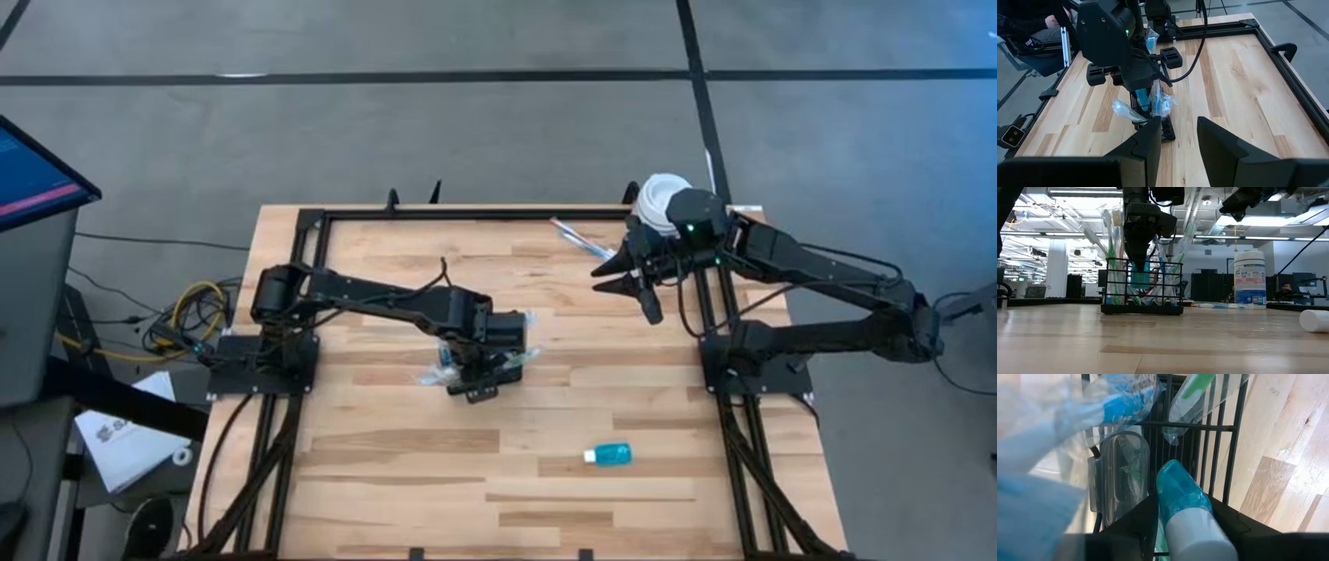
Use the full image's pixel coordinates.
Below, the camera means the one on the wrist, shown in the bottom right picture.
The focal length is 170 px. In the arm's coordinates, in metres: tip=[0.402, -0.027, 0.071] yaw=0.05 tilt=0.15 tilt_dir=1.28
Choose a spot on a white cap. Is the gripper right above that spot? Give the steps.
White cap: at (1186, 510)
Where the gripper would land: (1179, 498)
Offset right in the picture ≈ -0.002 m
Offset up in the picture ≈ 0.009 m, ignoring height (the point only appears below the landing spot because of the viewpoint)
Picture right, in the arm's axes = (cos(yaw), sin(yaw)) = (cos(0.05), sin(0.05)) = (0.999, 0.050)
Picture up, in the arm's axes = (-sin(yaw), cos(yaw)) = (-0.050, 0.999)
Move = offset right × picture right + offset up × picture up = -0.002 × (0.999, 0.050) + 0.009 × (-0.050, 0.999) = (-0.002, 0.009) m
New position = tip + move = (0.402, -0.027) + (-0.002, 0.009) = (0.400, -0.018) m
Length of the move = √((-0.002)² + 0.009²) = 0.009 m
Lined up (within 0.02 m)? 0.009 < 0.02, so yes
